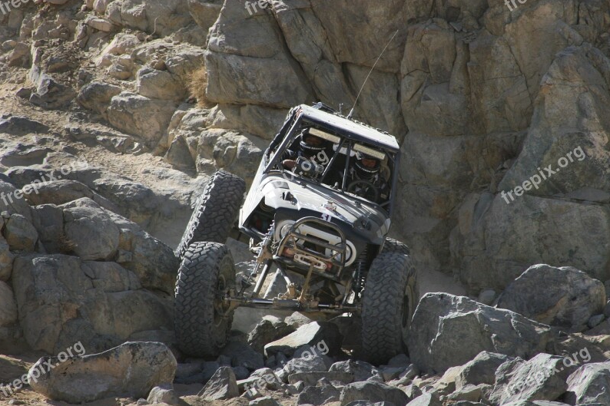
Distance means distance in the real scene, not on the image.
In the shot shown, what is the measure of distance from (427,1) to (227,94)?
3808mm

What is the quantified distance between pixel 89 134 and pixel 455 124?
6346 millimetres

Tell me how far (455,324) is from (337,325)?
357cm

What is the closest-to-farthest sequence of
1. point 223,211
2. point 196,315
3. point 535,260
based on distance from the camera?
point 196,315 → point 223,211 → point 535,260

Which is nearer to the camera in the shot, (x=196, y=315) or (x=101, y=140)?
(x=196, y=315)

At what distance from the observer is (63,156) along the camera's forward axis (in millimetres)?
25127

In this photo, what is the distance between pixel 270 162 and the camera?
18.8 metres

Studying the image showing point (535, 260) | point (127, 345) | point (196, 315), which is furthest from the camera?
point (535, 260)

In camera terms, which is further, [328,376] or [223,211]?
[223,211]

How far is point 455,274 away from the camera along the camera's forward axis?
25.8 m

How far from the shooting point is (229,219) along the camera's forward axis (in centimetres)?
1964

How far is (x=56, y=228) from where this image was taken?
17423 millimetres

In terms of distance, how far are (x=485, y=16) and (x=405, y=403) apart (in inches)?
561

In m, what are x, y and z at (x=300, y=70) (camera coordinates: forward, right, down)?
(27.95, -0.07, -2.34)

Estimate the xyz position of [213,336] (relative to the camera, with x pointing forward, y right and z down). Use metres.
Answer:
(15.98, -0.93, 1.35)

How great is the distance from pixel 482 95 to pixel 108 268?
32.5ft

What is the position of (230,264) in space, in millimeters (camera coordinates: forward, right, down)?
(16813, -798, 655)

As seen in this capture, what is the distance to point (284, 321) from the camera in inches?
774

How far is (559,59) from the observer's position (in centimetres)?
2325

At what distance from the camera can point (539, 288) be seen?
17.7 m

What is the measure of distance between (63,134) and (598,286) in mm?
12014

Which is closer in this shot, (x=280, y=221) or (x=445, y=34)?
(x=280, y=221)

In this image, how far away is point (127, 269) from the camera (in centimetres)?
1824
